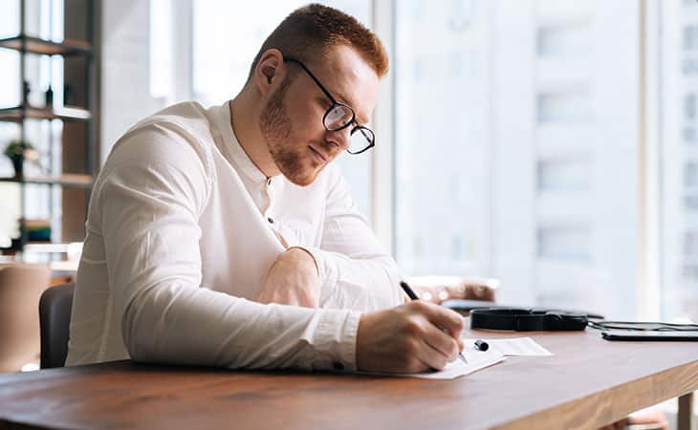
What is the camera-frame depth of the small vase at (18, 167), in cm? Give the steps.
Edges: (17, 156), (19, 178)
Actual size across the line of sight ≈ 13.5 cm
Size in the image = sqrt((19 - 17)^2 + (178 - 156)^2) = 22 px
Focal length ≈ 860 px
Distance from the camera = focal length * actual size / size in the image = 860 * 13.5 / 22 = 527.7 cm
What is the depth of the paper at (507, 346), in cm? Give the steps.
Edges: (464, 348), (547, 349)
Actual size across the line of sight ≈ 13.9 cm
Size in the image = sqrt((547 - 464)^2 + (349 - 348)^2) = 83 px
Distance from the camera = focal length * actual size / size in the image = 860 * 13.9 / 83 = 144.0 cm
